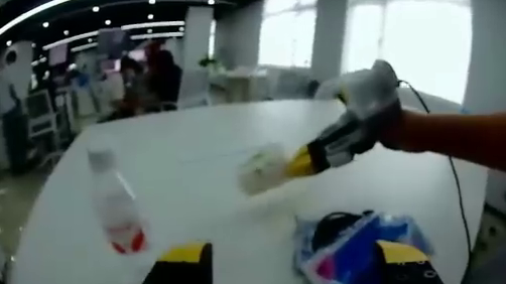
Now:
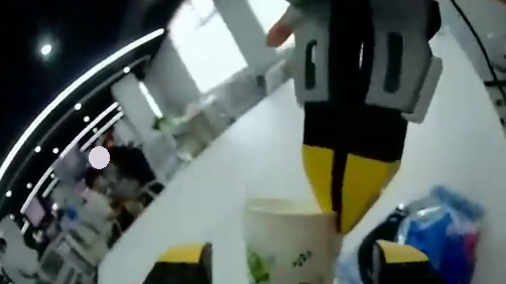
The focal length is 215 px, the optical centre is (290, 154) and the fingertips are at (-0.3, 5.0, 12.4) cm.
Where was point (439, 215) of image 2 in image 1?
[398, 224]
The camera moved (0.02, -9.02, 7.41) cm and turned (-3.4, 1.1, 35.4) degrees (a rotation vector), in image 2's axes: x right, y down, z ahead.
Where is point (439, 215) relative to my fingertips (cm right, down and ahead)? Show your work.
In image 1: (398, 224)
Lens distortion: too large to triangulate
Depth by eye ~ 19.4 cm
Right of the camera ~ 17.0 cm
Down from the camera ~ 6.9 cm
From the fingertips = (right, down, depth) - fingertips = (17.0, 6.9, 19.4) - (-0.3, 5.0, 12.4) = (17.3, 1.9, 7.0) cm
Would the fingertips close on that exact spot? no
